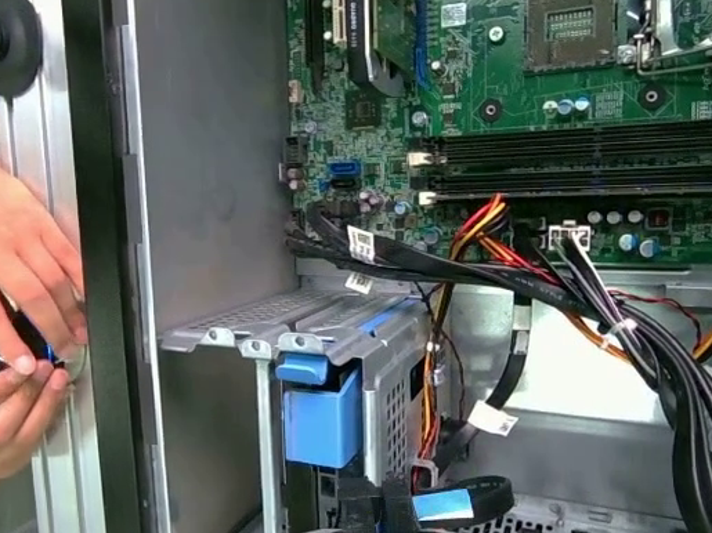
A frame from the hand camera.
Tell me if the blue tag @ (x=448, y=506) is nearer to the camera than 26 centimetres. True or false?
True.

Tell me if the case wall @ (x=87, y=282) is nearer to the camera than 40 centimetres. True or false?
True.

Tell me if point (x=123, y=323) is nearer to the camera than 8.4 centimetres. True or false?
False.

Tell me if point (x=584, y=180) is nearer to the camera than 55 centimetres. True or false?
True.

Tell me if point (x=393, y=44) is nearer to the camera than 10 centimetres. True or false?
False.

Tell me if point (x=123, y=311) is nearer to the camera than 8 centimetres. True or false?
False.

